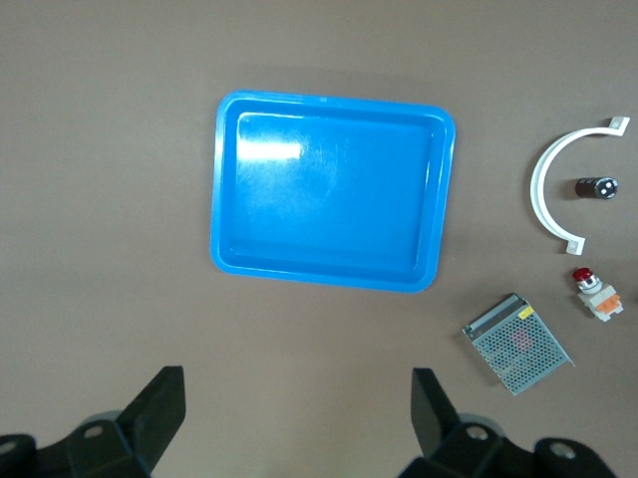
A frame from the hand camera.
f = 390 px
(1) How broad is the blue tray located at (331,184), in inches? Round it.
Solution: About 13 in
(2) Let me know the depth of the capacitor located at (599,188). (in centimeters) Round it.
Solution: About 52 cm
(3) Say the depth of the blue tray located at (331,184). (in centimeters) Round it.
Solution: About 58 cm
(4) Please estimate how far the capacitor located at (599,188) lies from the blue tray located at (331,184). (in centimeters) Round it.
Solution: About 37 cm
